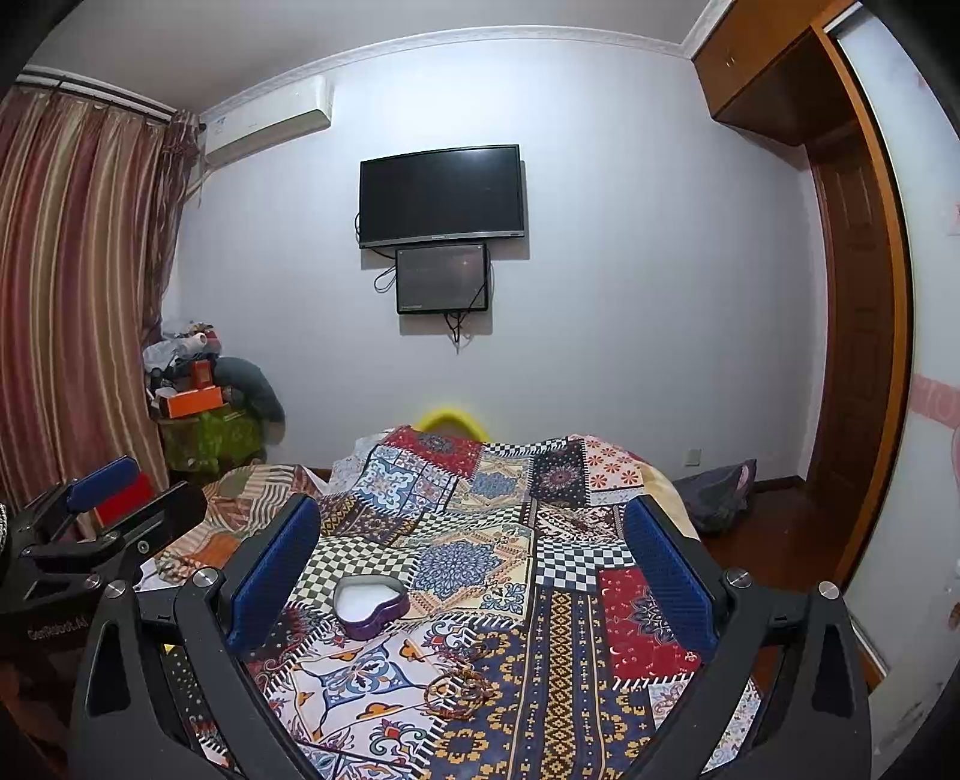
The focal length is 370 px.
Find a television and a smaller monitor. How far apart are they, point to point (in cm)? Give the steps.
Television: at (448, 193), depth: about 142.4 cm
Smaller monitor: at (438, 280), depth: about 150.3 cm
Difference in the image plane: about 38.7 cm
Depth difference = 150.3 - 142.4 = 7.9 cm
Distance = sqrt(difference in the image plane^2 + depth difference^2) = sqrt(38.7^2 + 7.9^2) = 39.5 cm
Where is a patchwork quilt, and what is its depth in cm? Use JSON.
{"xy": [511, 556], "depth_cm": 49.2}
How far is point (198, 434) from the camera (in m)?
1.373
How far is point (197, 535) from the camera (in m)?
0.761
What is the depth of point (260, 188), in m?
1.564
